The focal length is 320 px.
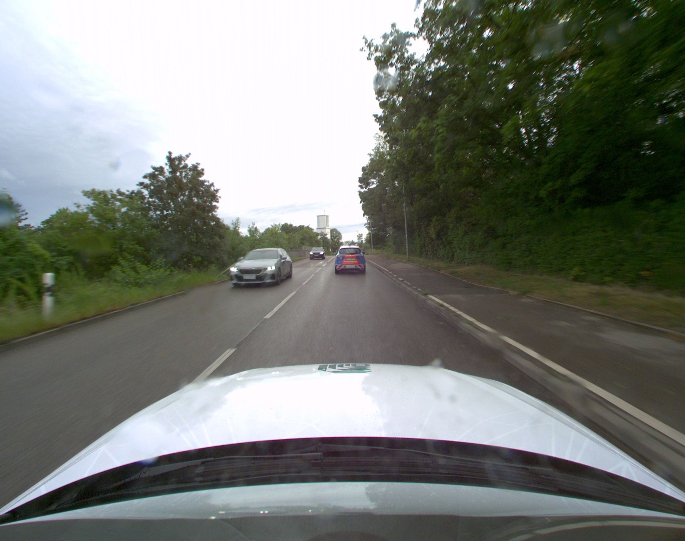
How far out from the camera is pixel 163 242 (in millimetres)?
14479

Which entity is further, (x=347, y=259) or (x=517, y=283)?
(x=347, y=259)

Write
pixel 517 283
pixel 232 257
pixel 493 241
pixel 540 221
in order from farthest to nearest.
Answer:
pixel 232 257 → pixel 493 241 → pixel 540 221 → pixel 517 283

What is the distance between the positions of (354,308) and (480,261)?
9.72 metres

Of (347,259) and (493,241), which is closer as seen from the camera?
(493,241)

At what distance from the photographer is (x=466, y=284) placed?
11261 mm

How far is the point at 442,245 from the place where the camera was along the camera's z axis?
2074 centimetres

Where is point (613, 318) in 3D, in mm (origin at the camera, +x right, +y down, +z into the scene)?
(4596, 786, 5559)

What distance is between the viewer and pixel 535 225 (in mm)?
10942

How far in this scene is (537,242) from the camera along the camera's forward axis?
1057 centimetres

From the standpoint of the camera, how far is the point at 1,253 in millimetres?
10629

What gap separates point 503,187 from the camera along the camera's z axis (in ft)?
49.9

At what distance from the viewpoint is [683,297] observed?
20.5ft

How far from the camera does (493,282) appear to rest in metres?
10.5

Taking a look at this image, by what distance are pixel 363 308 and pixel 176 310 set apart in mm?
4732

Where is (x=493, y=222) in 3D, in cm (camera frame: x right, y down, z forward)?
(682, -218, 1437)

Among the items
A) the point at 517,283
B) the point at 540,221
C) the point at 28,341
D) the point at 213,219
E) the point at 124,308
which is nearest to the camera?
the point at 28,341

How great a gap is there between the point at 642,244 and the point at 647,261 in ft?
1.18

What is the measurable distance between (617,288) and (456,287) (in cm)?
399

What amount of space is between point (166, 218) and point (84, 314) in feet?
36.1

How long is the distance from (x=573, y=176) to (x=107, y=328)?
12.1 meters

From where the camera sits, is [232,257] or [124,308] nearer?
[124,308]

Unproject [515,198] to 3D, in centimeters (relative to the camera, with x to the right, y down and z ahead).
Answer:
(787, -325, 1437)
